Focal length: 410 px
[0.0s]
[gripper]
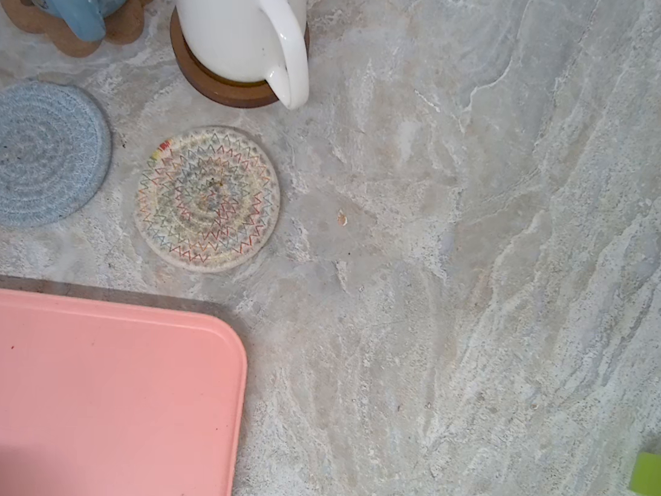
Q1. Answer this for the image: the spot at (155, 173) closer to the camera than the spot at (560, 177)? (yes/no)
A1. Yes.

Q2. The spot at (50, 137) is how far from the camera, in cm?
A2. Approx. 30.7 centimetres.

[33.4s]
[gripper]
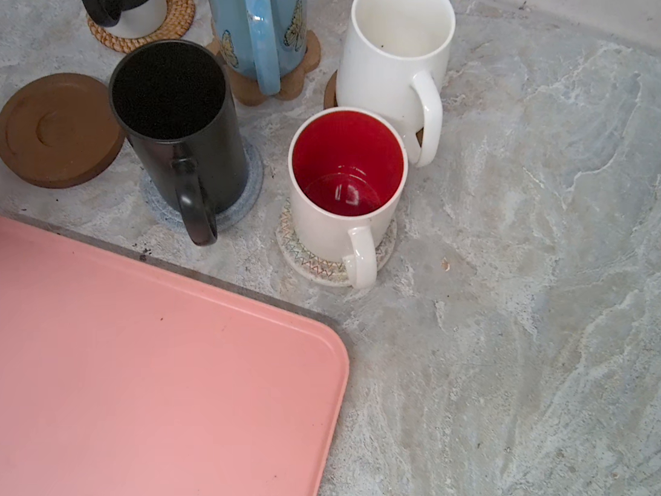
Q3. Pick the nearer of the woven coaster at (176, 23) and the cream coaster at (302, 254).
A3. The cream coaster.

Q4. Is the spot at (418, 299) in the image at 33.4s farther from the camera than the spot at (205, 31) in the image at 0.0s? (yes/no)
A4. Yes.

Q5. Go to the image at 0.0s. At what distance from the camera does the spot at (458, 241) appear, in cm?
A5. Approx. 33.4 centimetres.

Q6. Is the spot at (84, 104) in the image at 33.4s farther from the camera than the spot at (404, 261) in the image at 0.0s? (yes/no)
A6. Yes.

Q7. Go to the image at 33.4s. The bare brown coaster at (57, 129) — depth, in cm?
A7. Approx. 38.7 centimetres.

